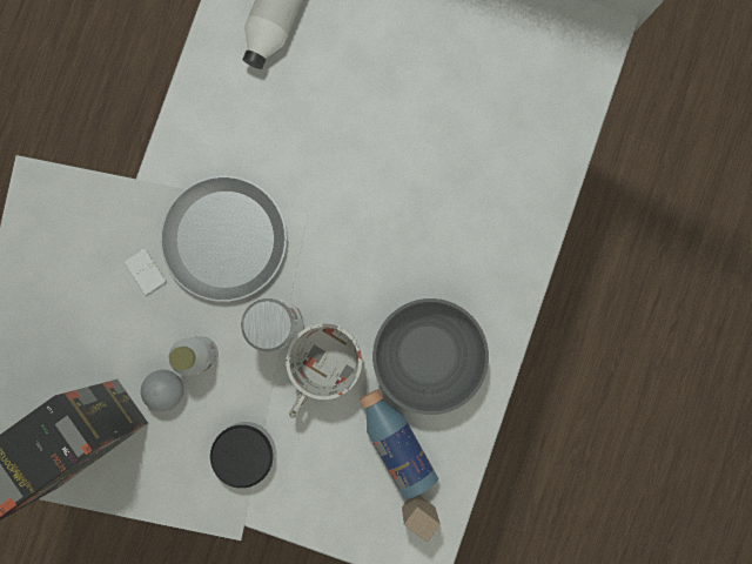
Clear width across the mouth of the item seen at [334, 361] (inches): 3.5 in
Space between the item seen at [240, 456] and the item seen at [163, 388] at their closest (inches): 2.7 in
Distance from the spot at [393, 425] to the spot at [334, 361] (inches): 4.9 in
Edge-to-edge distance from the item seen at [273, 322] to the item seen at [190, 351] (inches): 2.4 in
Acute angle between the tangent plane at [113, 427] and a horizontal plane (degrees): 90°
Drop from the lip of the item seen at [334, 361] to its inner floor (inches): 3.3 in
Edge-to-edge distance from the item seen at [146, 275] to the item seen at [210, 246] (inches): 0.7 in
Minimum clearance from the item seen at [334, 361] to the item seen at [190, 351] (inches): 4.1 in
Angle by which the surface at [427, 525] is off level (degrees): 1°
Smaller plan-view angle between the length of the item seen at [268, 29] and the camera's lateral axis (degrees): 68°
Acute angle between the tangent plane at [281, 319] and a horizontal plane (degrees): 0°
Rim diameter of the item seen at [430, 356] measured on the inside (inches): 5.6 in
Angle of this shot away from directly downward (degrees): 2°
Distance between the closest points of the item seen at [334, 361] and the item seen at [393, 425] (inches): 1.0 in
